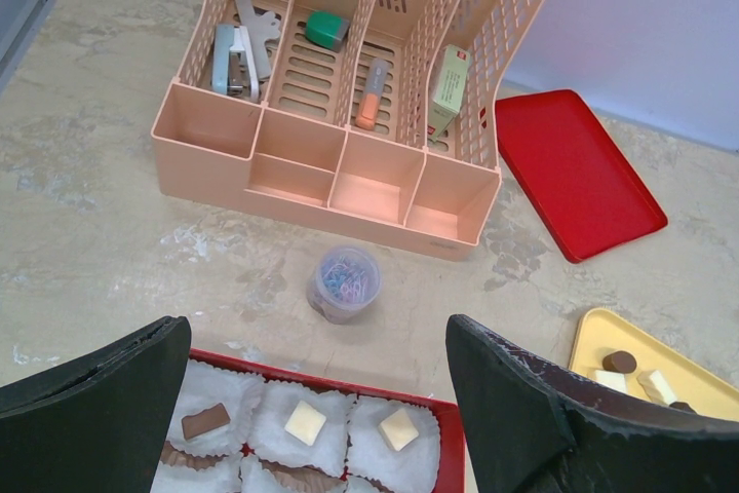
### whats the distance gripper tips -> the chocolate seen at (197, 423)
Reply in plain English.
Distance from the claw tips to the chocolate seen at (197, 423) is estimated at 24 cm.

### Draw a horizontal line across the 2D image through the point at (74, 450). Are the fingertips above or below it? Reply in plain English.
In the 2D image, the fingertips are above the point at (74, 450).

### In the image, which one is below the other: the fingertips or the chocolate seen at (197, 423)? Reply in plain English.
In the image, the chocolate seen at (197, 423) is below the fingertips.

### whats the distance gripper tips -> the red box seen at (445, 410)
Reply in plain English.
Distance from the claw tips to the red box seen at (445, 410) is estimated at 27 cm.

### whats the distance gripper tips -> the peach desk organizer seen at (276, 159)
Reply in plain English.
Distance from the claw tips to the peach desk organizer seen at (276, 159) is estimated at 29 cm.

